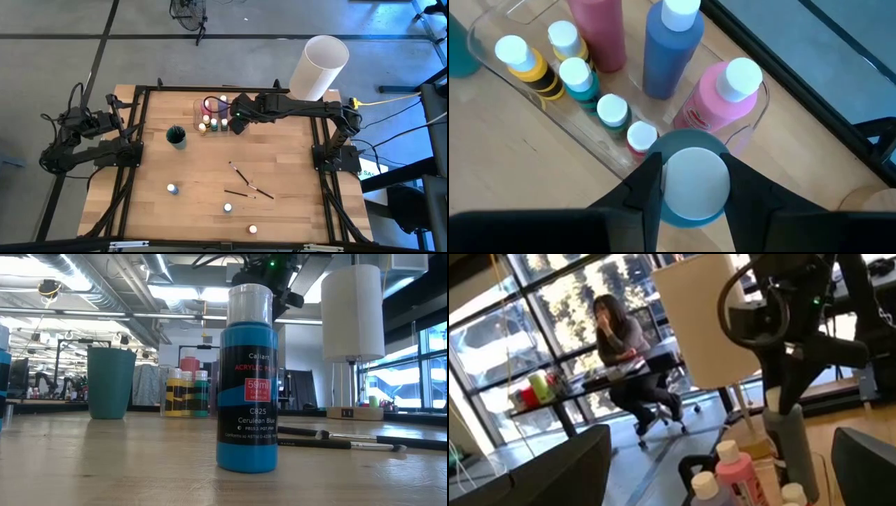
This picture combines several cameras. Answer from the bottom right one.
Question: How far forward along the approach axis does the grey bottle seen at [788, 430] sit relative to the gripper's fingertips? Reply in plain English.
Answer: To be level with the grey bottle seen at [788, 430], the gripper must still advance 0.330 m.

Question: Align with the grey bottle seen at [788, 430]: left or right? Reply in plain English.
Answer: With the gripper as reference, the grey bottle seen at [788, 430] sits to the right.

